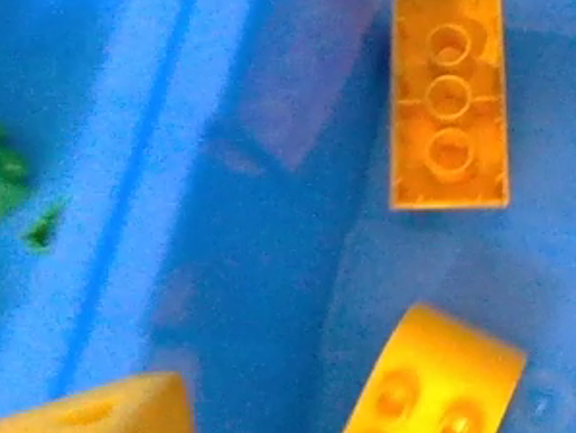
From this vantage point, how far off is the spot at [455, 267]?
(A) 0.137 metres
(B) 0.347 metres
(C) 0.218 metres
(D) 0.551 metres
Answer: C
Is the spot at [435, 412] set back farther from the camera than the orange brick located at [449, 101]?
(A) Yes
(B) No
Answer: B
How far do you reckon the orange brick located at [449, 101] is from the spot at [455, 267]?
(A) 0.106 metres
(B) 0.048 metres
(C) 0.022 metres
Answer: B
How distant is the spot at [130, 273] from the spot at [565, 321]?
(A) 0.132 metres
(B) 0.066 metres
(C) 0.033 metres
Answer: A
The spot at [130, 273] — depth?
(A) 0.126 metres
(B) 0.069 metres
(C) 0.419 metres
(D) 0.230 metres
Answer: A
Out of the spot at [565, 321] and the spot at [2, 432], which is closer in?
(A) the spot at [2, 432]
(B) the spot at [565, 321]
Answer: A
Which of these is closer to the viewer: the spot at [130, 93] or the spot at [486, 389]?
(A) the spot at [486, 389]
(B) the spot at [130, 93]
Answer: B
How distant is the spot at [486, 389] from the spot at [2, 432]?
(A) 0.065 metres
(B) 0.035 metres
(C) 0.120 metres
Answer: C
